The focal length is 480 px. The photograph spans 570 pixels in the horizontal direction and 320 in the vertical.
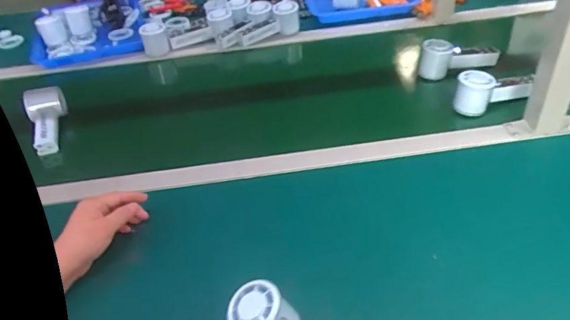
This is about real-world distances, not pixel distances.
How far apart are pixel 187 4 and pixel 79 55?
0.917ft

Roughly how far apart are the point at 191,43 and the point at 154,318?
2.115 feet

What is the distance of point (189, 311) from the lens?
0.556 meters

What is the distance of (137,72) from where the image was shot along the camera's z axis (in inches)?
41.13

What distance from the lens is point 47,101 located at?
0.829m

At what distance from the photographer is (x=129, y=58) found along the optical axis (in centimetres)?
102.5

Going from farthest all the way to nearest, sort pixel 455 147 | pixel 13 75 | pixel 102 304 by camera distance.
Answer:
pixel 13 75 > pixel 455 147 > pixel 102 304

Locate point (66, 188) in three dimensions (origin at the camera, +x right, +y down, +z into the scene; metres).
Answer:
(-0.324, 0.042, 0.709)

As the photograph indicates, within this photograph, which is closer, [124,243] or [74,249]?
[74,249]

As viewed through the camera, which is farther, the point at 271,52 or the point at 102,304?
the point at 271,52

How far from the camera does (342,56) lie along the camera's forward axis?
3.555ft

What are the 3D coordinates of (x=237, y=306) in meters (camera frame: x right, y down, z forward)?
(-0.047, 0.145, 0.471)

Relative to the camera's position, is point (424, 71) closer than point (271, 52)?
Yes

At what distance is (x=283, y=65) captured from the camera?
3.530 ft

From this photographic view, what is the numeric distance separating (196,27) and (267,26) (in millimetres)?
157

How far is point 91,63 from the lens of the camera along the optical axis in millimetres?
1010

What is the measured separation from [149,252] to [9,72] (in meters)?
0.636

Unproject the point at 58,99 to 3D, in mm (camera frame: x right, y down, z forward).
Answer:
(-396, -106, 834)

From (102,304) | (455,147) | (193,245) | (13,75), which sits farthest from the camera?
(13,75)

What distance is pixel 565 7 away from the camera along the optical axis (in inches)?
25.07

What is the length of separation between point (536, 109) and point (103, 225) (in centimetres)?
63.5

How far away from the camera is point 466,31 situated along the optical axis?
1143 millimetres

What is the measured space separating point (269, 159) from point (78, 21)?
2.120ft
